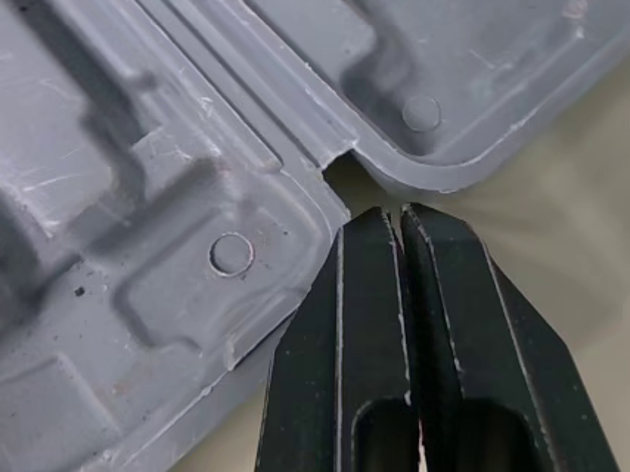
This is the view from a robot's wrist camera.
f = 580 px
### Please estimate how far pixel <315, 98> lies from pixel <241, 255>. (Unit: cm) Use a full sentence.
The distance separating pixel <315, 98> and pixel <241, 255> is roughly 3.1 centimetres.

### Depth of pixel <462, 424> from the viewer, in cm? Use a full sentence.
Along the camera's viewing axis, pixel <462, 424> is 5.8 centimetres out.

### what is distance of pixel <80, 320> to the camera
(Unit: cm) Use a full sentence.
Pixel <80, 320> sits 10.6 centimetres from the camera.

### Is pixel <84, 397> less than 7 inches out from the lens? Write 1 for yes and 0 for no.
1

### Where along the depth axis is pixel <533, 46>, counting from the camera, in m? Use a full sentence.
Looking through the camera, pixel <533, 46> is about 0.102 metres away.

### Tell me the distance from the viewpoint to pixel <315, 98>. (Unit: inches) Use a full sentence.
The distance from the camera to pixel <315, 98> is 3.8 inches.

